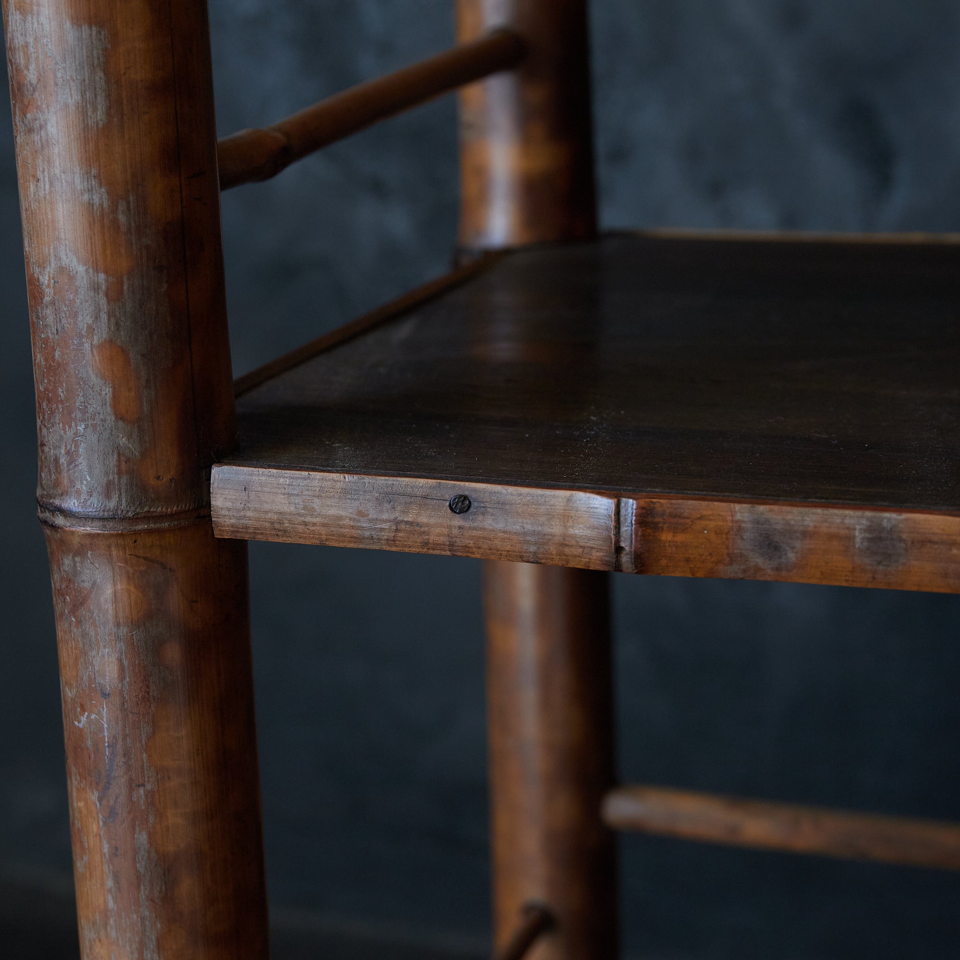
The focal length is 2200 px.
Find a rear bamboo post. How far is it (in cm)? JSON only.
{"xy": [544, 598], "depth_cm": 75.9}
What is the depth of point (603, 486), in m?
0.480
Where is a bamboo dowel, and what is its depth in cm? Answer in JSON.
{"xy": [361, 108], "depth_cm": 61.3}
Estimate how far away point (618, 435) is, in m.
0.515
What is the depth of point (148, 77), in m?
0.485
